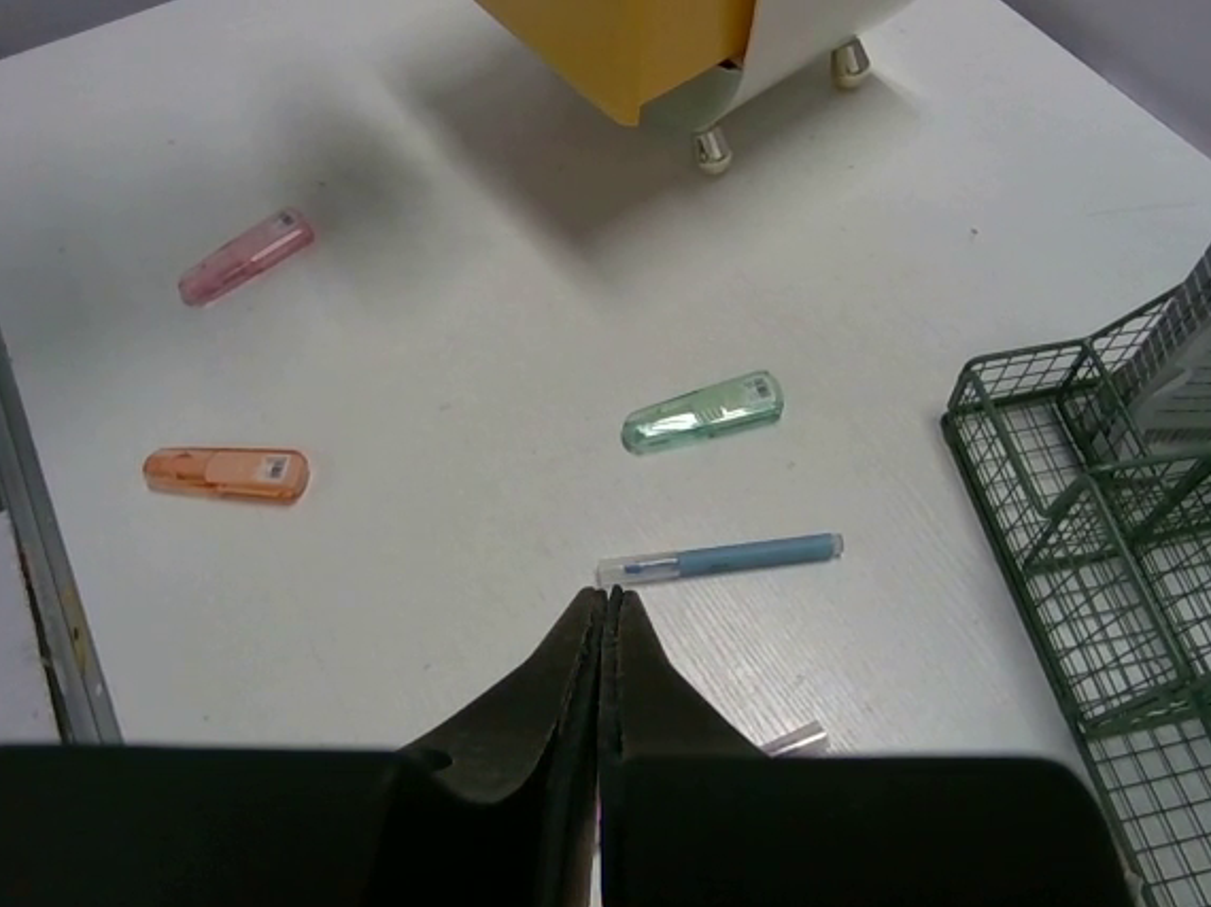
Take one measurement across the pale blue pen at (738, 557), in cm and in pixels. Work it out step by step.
True size ≈ 11.8 cm
Endpoints: (598, 574), (841, 545)
Apparent size = sqrt((841 - 598)^2 + (574 - 545)^2) = 245 px
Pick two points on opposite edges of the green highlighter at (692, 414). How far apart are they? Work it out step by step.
True size ≈ 8.6 cm
Endpoints: (622, 432), (781, 393)
Apparent size = sqrt((781 - 622)^2 + (432 - 393)^2) = 164 px
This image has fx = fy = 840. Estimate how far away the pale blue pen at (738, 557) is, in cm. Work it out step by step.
Distance from the camera = focal length * true size / apparent size = 840 * 11.8 / 245 = 40.5 cm
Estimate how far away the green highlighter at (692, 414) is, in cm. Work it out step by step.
Distance from the camera = focal length * true size / apparent size = 840 * 8.6 / 164 = 44.0 cm
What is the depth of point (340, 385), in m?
0.462
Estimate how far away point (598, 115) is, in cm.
55.4
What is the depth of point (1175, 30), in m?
0.517
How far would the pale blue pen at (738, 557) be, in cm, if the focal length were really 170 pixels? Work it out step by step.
Distance from the camera = focal length * true size / apparent size = 170 * 11.8 / 245 = 8.2 cm
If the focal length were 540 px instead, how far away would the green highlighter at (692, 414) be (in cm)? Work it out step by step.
Distance from the camera = focal length * true size / apparent size = 540 * 8.6 / 164 = 28.3 cm
